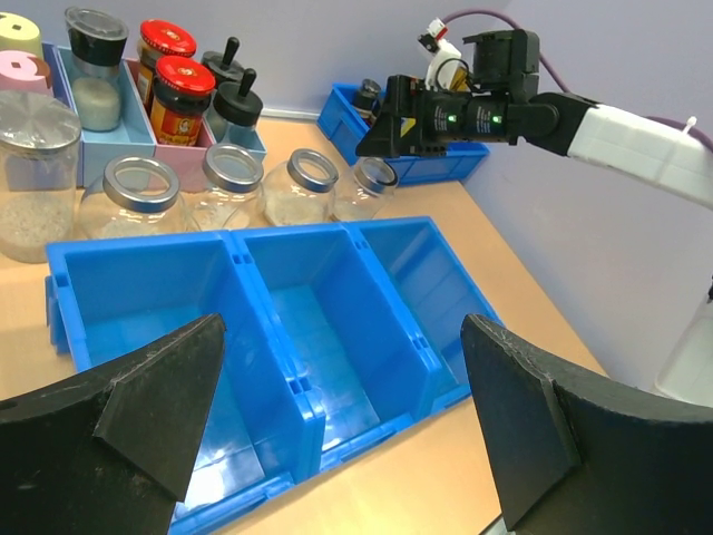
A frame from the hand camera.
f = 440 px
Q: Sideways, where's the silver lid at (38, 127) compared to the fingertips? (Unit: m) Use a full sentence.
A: The horizontal offset in the image from the tool tip to the silver lid at (38, 127) is 0.246 m left.
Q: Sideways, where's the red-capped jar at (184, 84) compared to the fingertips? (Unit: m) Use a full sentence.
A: The horizontal offset in the image from the tool tip to the red-capped jar at (184, 84) is 0.190 m left.
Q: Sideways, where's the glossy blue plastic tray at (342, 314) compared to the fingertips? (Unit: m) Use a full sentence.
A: The horizontal offset in the image from the tool tip to the glossy blue plastic tray at (342, 314) is 0.014 m left.
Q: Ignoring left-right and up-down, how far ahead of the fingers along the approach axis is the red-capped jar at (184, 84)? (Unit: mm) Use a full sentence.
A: The remaining forward travel before the fingers are even with the red-capped jar at (184, 84) is 390 mm.
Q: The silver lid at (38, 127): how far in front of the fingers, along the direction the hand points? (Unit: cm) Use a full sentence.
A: The approach depth from the fingertips to the silver lid at (38, 127) is about 22.2 cm.
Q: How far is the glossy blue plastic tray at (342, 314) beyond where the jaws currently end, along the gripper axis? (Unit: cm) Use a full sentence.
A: Only counting the approach direction, the glossy blue plastic tray at (342, 314) is forward of the fingertip plane by 21.7 cm.
